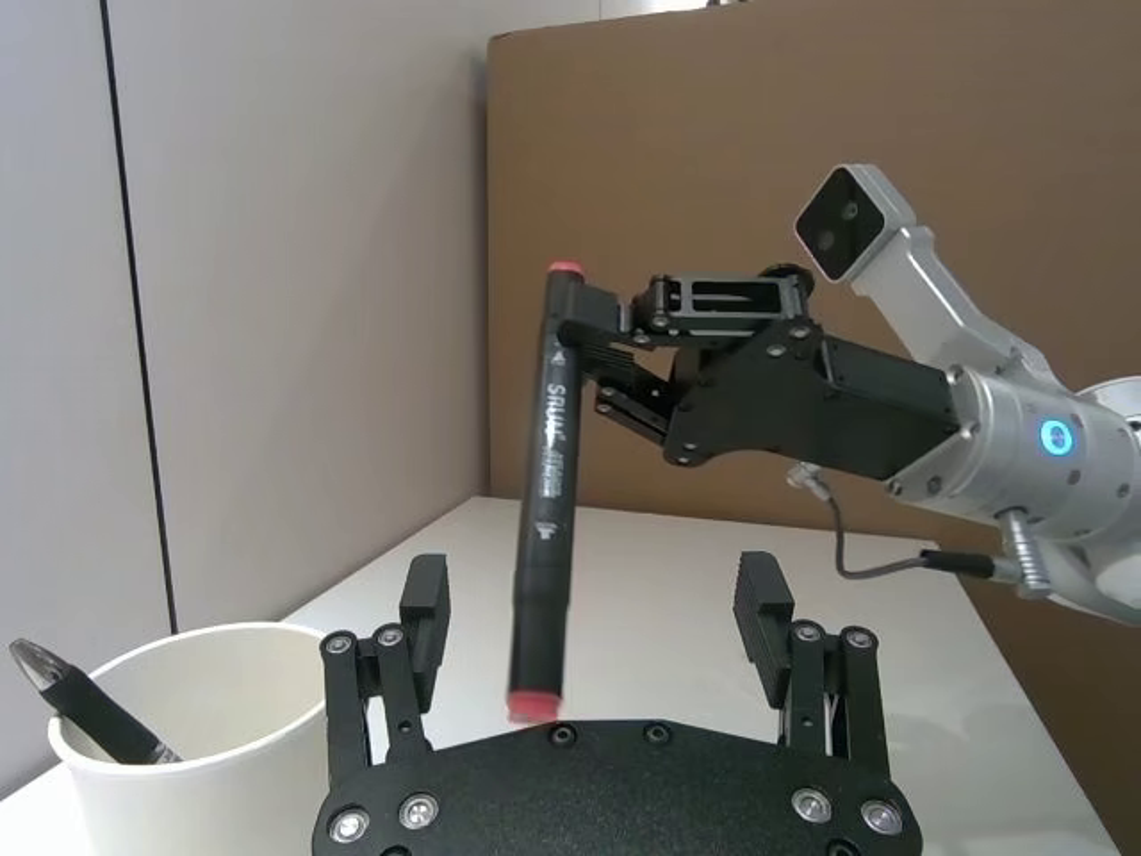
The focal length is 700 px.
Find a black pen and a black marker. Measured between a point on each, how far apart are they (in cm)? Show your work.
Black pen: pixel (65, 687), depth ≈ 21.4 cm
Black marker: pixel (553, 468), depth ≈ 19.9 cm
Difference in the image plane ≈ 16.6 cm
Depth difference = 21.4 - 19.9 = 1.5 cm
Straight-line distance = √(difference in the image plane² + depth difference²) = √(16.6² + 1.5²) = 16.7 cm
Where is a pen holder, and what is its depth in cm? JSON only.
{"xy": [232, 696], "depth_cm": 27.2}
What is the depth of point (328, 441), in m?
0.583
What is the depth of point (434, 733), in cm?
39.7
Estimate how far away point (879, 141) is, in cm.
65.7
